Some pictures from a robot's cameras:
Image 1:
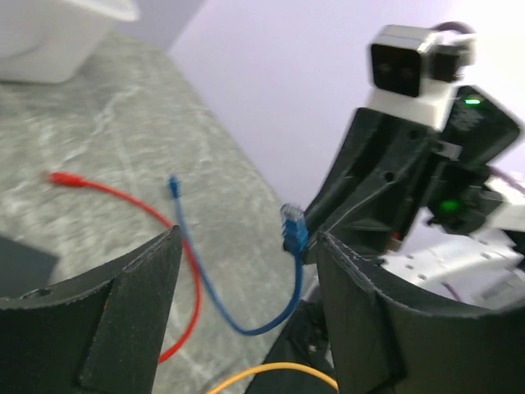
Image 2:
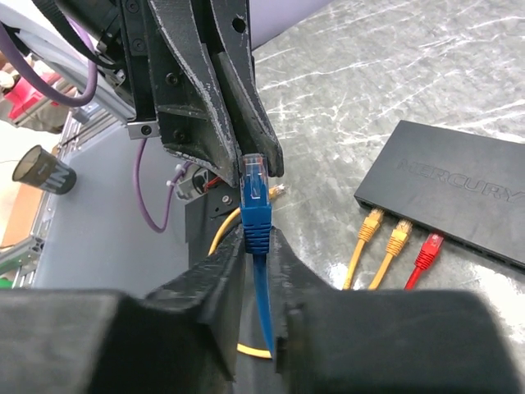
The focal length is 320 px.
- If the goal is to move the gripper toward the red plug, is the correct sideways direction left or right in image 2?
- Right.
